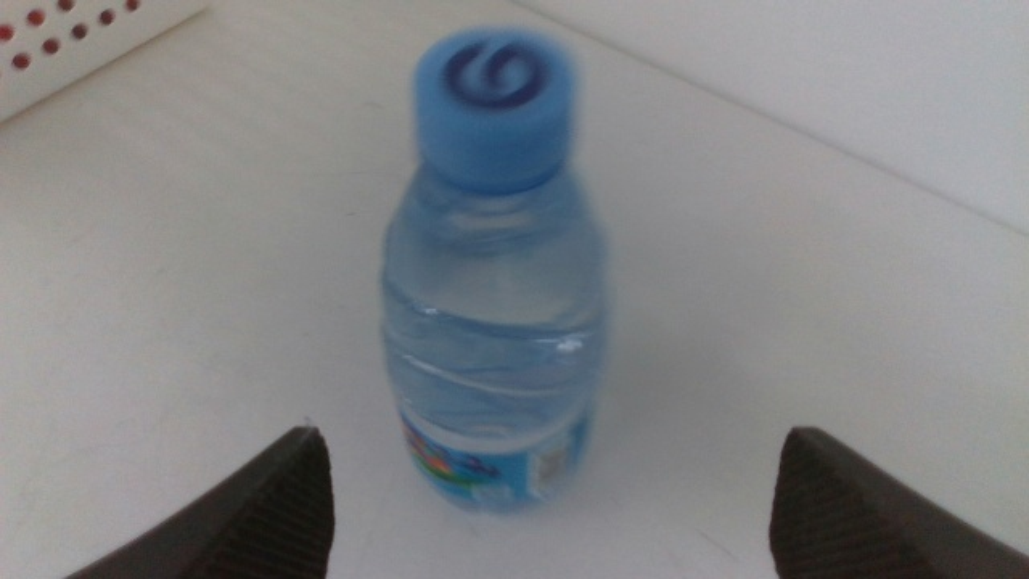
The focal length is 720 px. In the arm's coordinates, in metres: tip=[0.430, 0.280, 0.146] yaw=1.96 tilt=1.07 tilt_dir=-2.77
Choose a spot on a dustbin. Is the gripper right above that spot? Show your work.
Dustbin: pixel (73, 39)
Where the gripper would land: below the picture
Offset right in the picture ~ -0.231 m
Offset up in the picture ~ 0.289 m
Picture right, in the arm's axes = (cos(yaw), sin(yaw)) = (cos(1.96), sin(1.96)) = (-0.379, 0.925)
Picture up, in the arm's axes = (-sin(yaw), cos(yaw)) = (-0.925, -0.379)
Move = offset right * picture right + offset up * picture up = -0.231 * (-0.379, 0.925) + 0.289 * (-0.925, -0.379) = (-0.180, -0.323) m
New position = tip + move = (0.430, 0.280) + (-0.180, -0.323) = (0.250, -0.043) m
Length of the move = sqrt((-0.180)**2 + (-0.323)**2) = 0.370 m
Lined up (within 0.02 m)? 0.370 >= 0.02, so no
